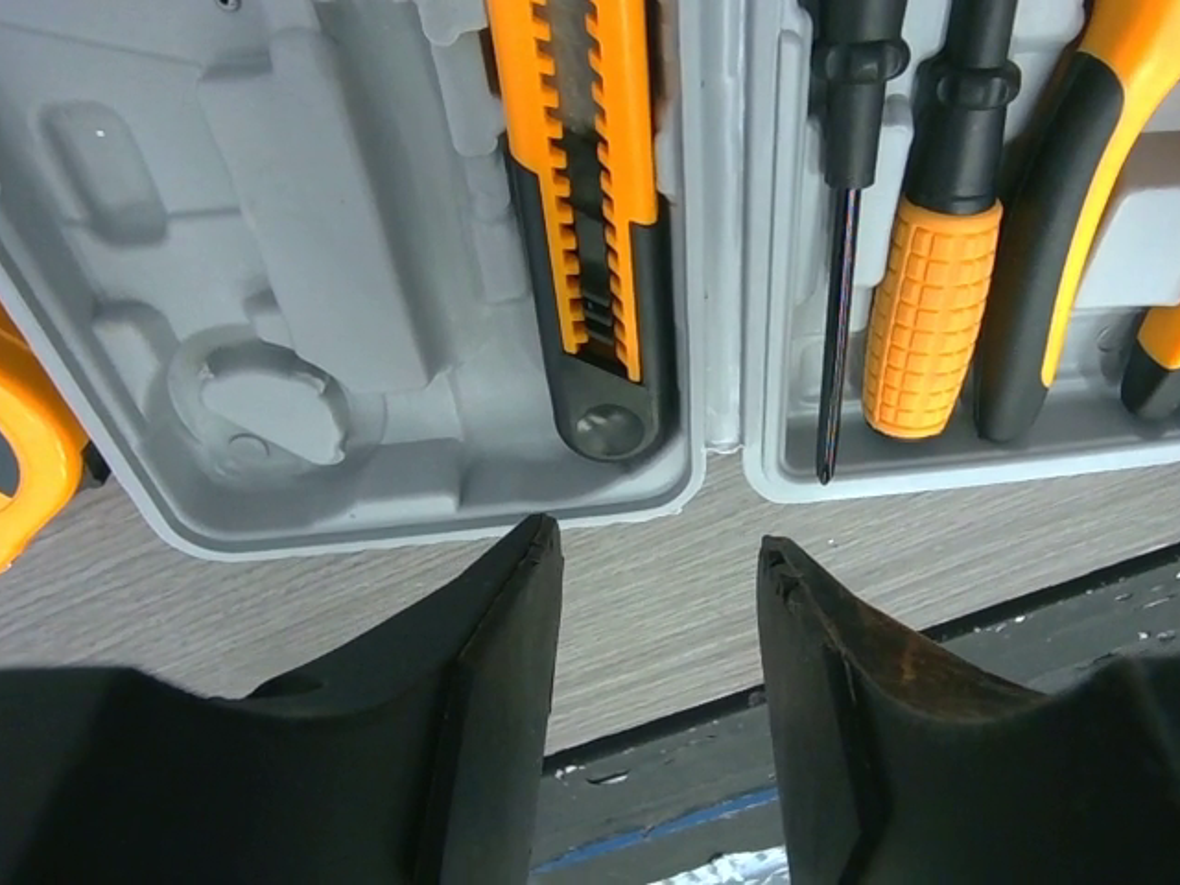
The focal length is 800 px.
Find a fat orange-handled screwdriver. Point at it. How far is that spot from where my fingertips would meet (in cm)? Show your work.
Where the fingertips would meet: pixel (655, 542), depth ≈ 14.9 cm
Fat orange-handled screwdriver: pixel (930, 295), depth ≈ 15.3 cm
Ahead = object depth - fingertip depth = 15.3 - 14.9 = 0.4 cm
Right of the fingertips ≈ 5.3 cm
Down from the fingertips ≈ -4.7 cm
Straight-line distance = sqrt(ahead^2 + right^2 + down^2) = sqrt(0.4^2 + 5.3^2 + (-4.7)^2) = 7.1 cm
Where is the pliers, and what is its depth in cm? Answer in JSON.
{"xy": [1147, 41], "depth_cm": 12.7}
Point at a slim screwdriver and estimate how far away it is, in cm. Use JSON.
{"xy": [860, 47], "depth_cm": 12.3}
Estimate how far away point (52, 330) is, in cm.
14.1
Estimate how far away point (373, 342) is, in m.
0.153
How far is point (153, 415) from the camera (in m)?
0.162
